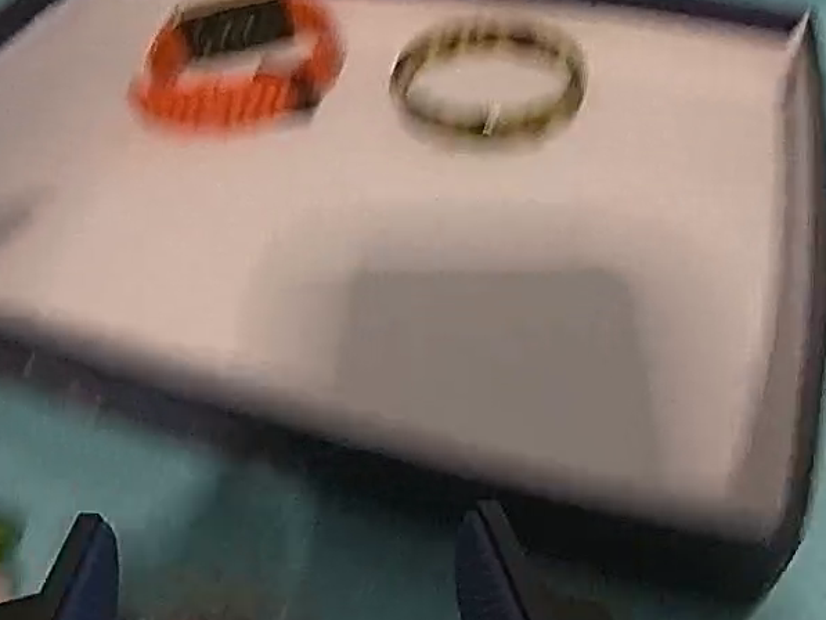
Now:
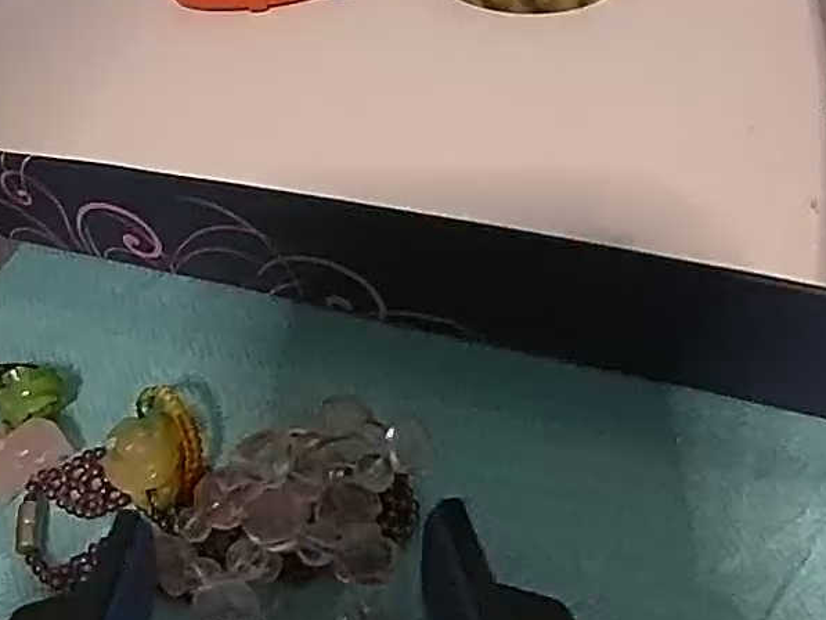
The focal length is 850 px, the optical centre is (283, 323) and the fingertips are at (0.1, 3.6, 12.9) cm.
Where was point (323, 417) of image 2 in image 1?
[225, 596]
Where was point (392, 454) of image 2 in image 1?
out of view
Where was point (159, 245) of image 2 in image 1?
[102, 393]
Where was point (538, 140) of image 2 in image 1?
[476, 294]
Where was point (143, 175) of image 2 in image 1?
[87, 329]
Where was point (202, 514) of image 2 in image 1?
out of view
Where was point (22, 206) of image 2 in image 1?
out of view
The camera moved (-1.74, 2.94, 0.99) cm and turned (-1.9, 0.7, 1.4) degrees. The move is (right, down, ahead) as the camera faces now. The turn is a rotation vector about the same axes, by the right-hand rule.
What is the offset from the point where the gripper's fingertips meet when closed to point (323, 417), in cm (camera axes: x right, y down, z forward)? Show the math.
In image 1: (225, 596)
Lens distortion: small
Corrected for the turn = (225, 596) rotated by (1.9, -0.7, -1.4) degrees = (221, 567)
Parallax in y = 567 − 417 = 150 px
Pixels from centre = 567 − 323 = 244 px
Depth = (focal length × move down − pixels from centre × move ahead) ÷ parallax = (850 × 2.94 − 244 × 0.99) ÷ 150 = (2499 − 241.56) ÷ 150 = 2257.44 ÷ 150 = 15.0 cm
Right of the camera = (x − centre x) × depth ÷ focal length = (323 − 283) × 15.0 ÷ 850 = 0.7 cm
Down from the camera = (y − centre y) × depth ÷ focal length = (417 − 323) × 15.0 ÷ 850 = 1.7 cm
From the fingertips = (right, down, depth) − fingertips = (0.7, 1.7, 15.0) − (0.1, 3.6, 12.9) = (0.6, -1.9, 2.1) cm
Would closing now pinch that exact spot? no
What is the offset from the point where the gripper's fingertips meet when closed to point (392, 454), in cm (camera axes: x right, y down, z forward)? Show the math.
In image 1: out of view, so can't triangulate
Depth ≈ 13.1 cm
Right of the camera = (x − centre x) × depth ÷ focal length = (392 − 283) × 13.1 ÷ 850 = 1.7 cm
Down from the camera = (y − centre y) × depth ÷ focal length = (454 − 323) × 13.1 ÷ 850 = 2.0 cm
From the fingertips = (right, down, depth) − fingertips = (1.7, 2.0, 13.1) − (0.1, 3.6, 12.9) = (1.6, -1.6, 0.2) cm
Would closing now pinch that exact spot? maybe
